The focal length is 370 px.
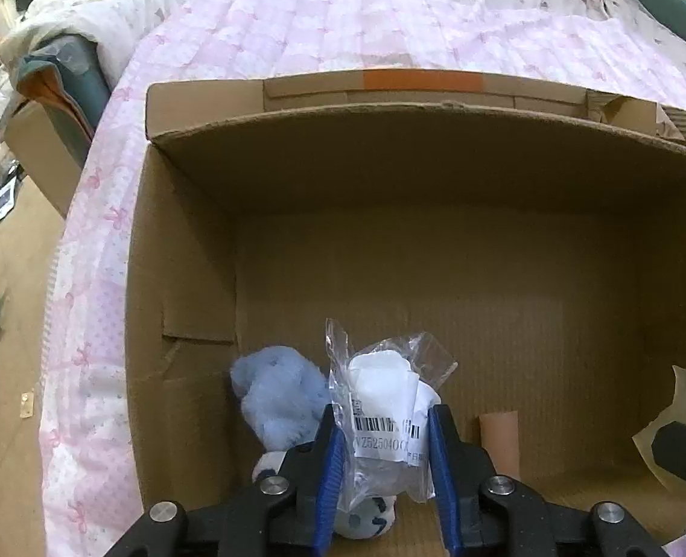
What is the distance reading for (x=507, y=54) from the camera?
17.17 inches

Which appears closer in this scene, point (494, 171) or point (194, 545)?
point (194, 545)

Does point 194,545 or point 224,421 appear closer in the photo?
point 194,545

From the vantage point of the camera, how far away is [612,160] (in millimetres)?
132

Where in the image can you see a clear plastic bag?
(386, 384)

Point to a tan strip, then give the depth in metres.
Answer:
[499,438], 0.180 metres

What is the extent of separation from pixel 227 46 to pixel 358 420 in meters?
0.546

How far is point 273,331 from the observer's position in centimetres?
21.8

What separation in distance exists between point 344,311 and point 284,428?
81mm

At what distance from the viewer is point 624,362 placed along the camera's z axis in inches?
7.36

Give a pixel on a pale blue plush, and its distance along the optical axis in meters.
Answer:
(277,390), 0.158 meters

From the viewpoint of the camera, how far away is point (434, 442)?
0.313 ft

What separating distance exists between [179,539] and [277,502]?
0.024 meters

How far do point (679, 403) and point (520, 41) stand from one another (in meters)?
0.605

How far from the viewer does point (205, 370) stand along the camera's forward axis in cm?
17.9

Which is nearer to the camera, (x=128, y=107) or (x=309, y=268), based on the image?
(x=309, y=268)

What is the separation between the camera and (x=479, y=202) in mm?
205

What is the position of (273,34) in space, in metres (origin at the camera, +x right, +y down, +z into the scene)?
(-0.127, -0.405, 0.514)

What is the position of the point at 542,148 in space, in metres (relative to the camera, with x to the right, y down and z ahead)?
(0.083, -0.058, 0.136)

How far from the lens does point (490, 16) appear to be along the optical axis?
0.540 m

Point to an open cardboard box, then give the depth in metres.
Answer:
(440, 118), 0.126 metres
